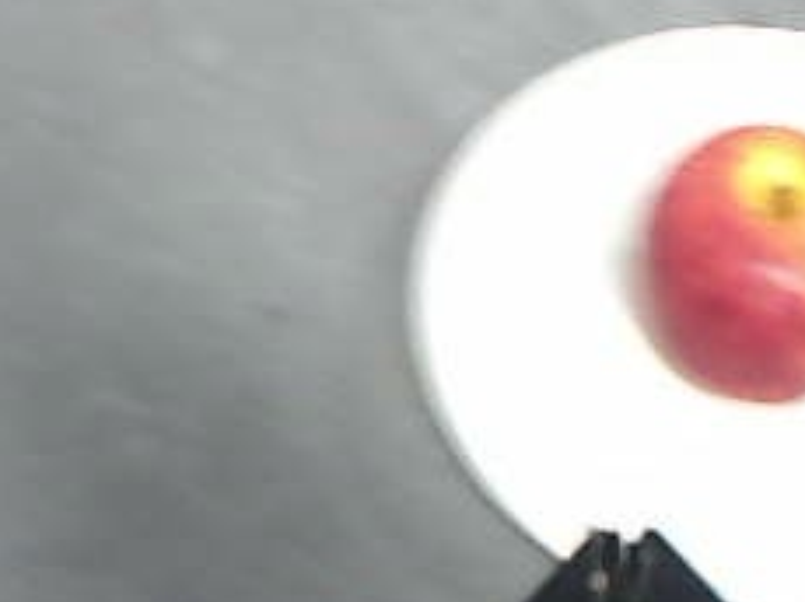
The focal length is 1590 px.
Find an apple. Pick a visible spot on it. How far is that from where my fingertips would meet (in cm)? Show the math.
Where the fingertips would meet: pixel (623, 581), depth ≈ 13.3 cm
Apple: pixel (775, 232), depth ≈ 43.3 cm
Ahead = object depth − fingertip depth = 43.3 − 13.3 = 30.0 cm
Right of the fingertips ≈ 4.1 cm
Down from the fingertips ≈ -3.5 cm
Distance = √(ahead² + right² + down²) = √(30.0² + 4.1² + (-3.5)²) = 30.5 cm
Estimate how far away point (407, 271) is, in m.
0.486
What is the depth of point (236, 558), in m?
0.432
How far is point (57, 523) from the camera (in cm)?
43.5
